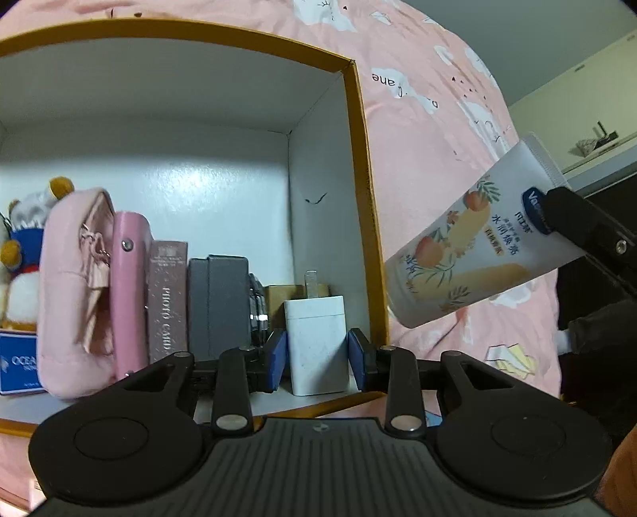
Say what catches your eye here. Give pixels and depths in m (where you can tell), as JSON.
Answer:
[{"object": "mauve slim box", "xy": [168, 299], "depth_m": 0.153}, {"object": "pink pouch", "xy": [75, 294], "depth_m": 0.104}, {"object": "plush toy", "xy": [22, 246]}, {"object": "grey case", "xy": [218, 302], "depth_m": 0.155}, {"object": "white rectangular wall charger", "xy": [317, 344], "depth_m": 0.142}]

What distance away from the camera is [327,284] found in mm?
206

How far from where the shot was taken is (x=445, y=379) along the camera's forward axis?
0.083 m

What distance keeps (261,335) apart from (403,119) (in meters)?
0.300

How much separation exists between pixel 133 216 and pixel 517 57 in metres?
2.398

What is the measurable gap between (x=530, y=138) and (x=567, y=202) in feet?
0.109

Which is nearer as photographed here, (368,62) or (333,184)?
(333,184)

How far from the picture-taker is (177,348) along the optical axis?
152 mm

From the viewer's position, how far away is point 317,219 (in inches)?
8.62

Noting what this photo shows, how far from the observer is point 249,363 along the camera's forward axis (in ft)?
0.332

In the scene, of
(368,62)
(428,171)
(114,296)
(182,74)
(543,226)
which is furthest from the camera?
(368,62)

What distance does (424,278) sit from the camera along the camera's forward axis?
15.3 cm

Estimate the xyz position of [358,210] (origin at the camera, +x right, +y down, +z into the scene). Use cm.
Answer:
(2.1, -3.1, 17.6)

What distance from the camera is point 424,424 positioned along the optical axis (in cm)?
5.8

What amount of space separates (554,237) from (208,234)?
22.6cm

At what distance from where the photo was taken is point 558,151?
1.390 meters

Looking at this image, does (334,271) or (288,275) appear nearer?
(334,271)

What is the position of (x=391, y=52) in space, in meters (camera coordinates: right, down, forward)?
(0.155, -0.469, 0.526)
